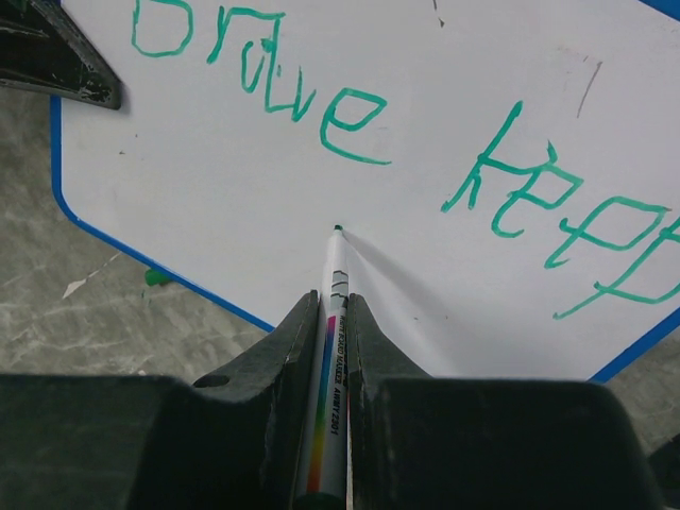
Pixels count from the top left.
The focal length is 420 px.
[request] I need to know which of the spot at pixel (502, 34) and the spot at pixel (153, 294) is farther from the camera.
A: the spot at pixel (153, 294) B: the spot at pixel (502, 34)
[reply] A
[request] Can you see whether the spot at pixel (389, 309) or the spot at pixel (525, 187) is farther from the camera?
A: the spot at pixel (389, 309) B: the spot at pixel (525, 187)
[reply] A
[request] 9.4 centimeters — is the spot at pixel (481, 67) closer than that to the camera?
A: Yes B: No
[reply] B
